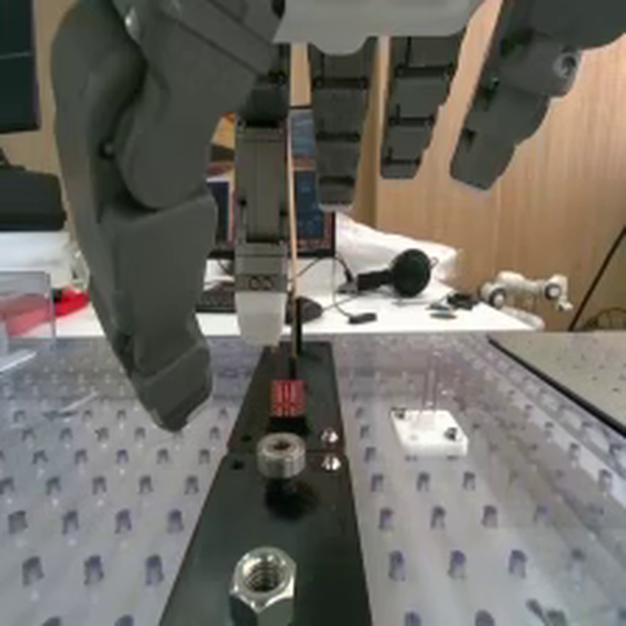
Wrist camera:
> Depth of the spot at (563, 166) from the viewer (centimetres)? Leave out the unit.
264.8
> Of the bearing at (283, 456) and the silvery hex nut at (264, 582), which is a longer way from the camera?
bearing
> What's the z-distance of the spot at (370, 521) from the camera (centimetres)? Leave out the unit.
17.7
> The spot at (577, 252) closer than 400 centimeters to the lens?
Yes
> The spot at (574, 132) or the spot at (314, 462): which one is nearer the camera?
spot at (314, 462)
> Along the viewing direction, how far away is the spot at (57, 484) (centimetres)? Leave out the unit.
20.2
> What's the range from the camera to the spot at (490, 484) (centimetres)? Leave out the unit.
20.0
